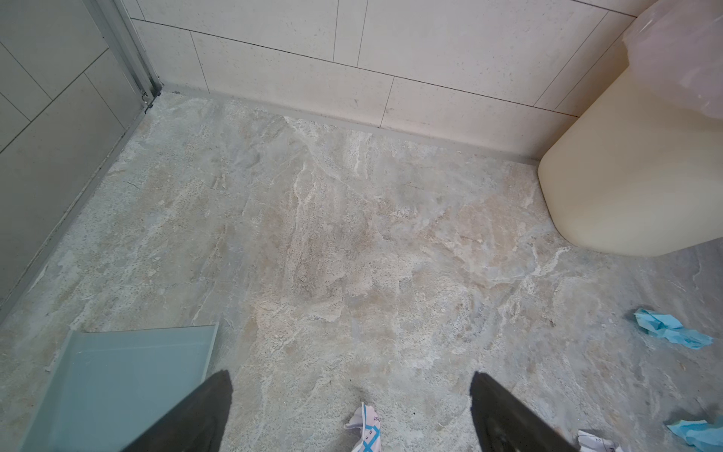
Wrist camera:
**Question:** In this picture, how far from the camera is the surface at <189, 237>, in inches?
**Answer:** 11.8 inches

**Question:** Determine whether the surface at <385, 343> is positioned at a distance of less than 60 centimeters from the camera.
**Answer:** yes

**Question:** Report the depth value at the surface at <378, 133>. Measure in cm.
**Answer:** 43.3 centimeters

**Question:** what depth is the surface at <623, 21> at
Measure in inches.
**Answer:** 12.8 inches

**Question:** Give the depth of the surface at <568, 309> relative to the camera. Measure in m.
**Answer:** 0.335 meters

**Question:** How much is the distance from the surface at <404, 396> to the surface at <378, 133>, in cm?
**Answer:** 36.5 centimeters

